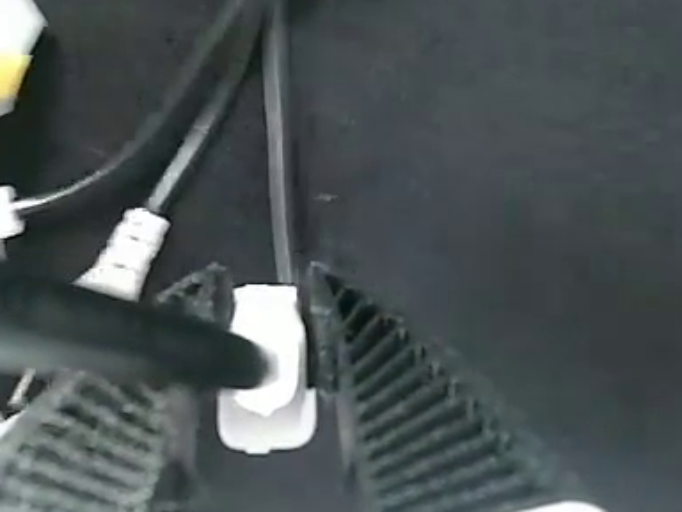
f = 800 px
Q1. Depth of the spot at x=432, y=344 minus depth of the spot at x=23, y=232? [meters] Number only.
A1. -0.086

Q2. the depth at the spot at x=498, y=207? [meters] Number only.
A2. 0.196

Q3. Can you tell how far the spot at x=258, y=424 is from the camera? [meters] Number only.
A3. 0.121

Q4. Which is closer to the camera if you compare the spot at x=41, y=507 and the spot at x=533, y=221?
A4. spot at x=41, y=507

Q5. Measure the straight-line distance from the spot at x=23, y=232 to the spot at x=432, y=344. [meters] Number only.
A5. 0.126

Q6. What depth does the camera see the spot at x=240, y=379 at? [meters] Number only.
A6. 0.103

